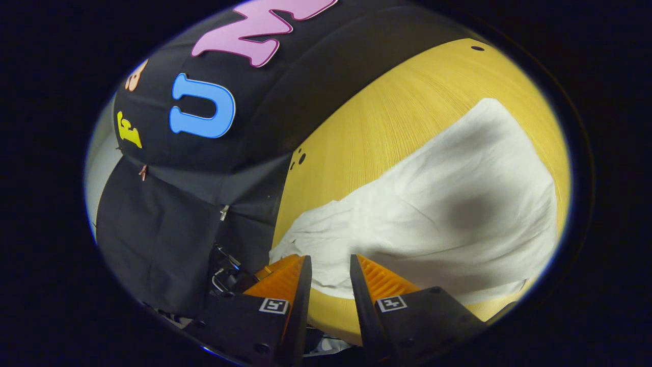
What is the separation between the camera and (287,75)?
37.7 centimetres

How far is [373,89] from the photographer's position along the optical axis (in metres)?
0.416

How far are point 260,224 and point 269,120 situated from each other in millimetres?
730

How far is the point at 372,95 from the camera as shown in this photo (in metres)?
0.408

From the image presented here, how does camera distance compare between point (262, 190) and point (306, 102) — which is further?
point (262, 190)

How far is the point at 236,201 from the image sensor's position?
0.928 meters

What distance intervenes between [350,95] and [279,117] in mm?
278

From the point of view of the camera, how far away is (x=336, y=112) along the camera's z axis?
56.5 centimetres

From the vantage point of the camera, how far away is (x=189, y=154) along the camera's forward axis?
58.0cm

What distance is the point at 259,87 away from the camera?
1.299 ft

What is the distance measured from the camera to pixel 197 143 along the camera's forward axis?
1.786ft

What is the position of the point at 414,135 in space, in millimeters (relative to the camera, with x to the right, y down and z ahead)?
(156, -106, 250)

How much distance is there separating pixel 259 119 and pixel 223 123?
0.485 ft

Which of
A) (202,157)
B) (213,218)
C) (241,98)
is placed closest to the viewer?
(241,98)

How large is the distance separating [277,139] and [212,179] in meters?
0.499

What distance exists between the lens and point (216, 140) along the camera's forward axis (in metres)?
0.566

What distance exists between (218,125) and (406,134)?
63.9 cm

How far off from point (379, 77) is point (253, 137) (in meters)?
0.562

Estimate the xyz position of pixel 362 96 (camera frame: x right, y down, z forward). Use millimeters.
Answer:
(117, -342, 451)

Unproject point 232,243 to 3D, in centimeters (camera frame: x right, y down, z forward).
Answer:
(-56.0, 37.6, 79.8)

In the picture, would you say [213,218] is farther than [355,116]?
Yes

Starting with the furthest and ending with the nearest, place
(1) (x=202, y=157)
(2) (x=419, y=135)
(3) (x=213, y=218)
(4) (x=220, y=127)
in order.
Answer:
(3) (x=213, y=218), (1) (x=202, y=157), (4) (x=220, y=127), (2) (x=419, y=135)

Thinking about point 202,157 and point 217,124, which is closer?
point 217,124
